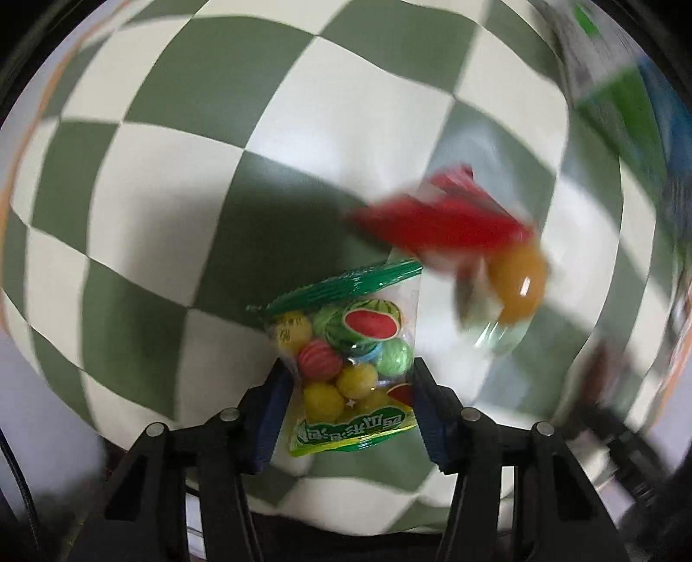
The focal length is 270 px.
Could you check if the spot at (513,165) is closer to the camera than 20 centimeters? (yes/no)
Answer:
Yes
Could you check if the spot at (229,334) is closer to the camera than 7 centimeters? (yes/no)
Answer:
No
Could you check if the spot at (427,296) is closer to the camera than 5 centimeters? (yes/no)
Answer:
No
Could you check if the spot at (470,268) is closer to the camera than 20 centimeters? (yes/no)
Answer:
Yes
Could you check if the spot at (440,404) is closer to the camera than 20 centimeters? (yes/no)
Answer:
Yes
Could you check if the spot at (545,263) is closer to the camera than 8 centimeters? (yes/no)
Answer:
No
